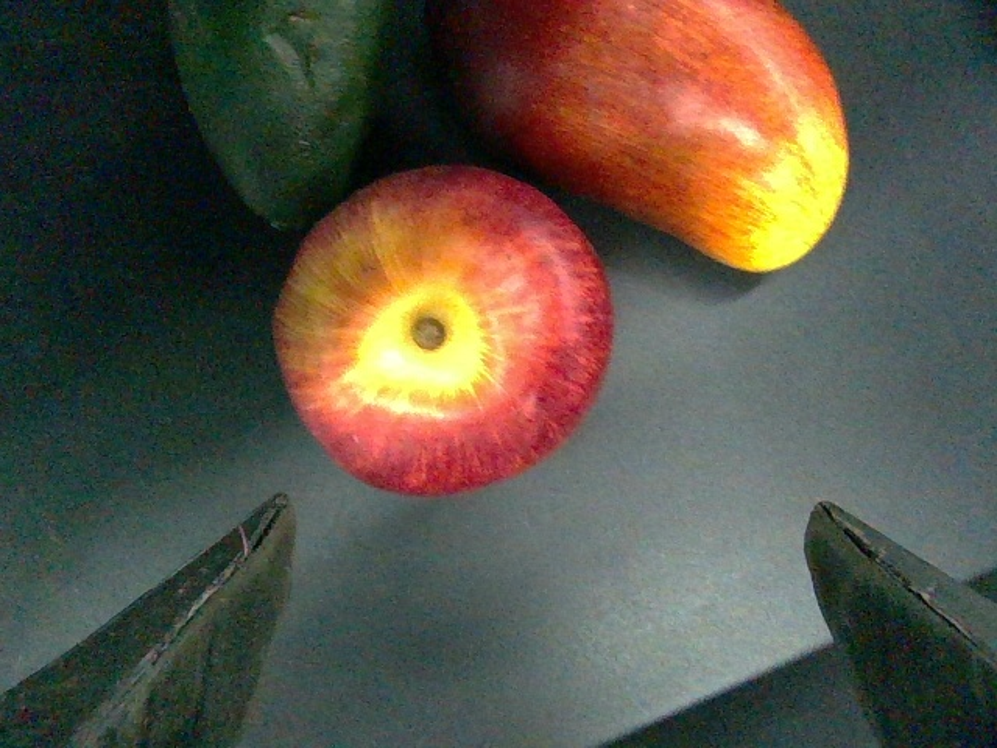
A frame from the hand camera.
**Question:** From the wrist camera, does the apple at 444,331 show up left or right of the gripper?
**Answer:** left

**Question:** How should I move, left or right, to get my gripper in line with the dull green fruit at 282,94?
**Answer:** left

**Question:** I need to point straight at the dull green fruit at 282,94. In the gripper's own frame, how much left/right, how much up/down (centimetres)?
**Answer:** 6.0 left, 5.5 up

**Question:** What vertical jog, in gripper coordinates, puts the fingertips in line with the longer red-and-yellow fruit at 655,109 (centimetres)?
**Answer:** 5.3 up

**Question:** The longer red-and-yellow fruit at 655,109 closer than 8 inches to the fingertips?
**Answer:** yes

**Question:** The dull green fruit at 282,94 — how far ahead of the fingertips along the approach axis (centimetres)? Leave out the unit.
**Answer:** 8.6

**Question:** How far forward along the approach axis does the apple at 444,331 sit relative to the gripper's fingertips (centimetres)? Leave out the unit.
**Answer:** 4.2

